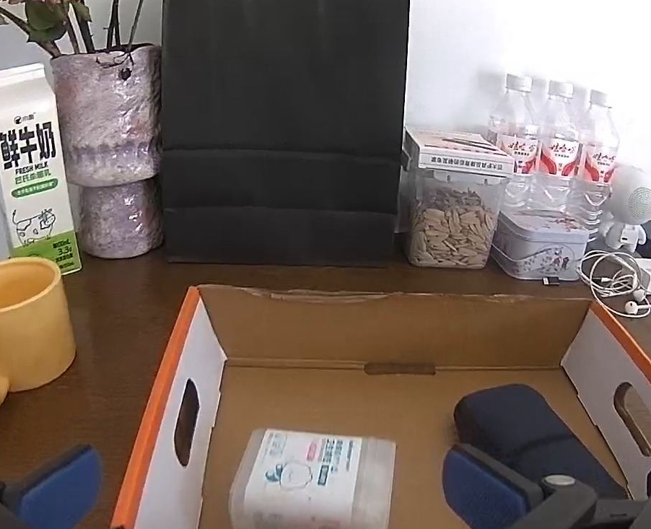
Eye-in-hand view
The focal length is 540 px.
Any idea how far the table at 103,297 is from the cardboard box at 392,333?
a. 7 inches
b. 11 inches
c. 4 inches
b
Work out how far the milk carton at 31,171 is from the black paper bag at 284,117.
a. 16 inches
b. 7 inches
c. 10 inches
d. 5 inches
c
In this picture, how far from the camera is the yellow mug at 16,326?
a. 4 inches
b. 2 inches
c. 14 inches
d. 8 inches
c
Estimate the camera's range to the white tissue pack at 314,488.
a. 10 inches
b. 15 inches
a
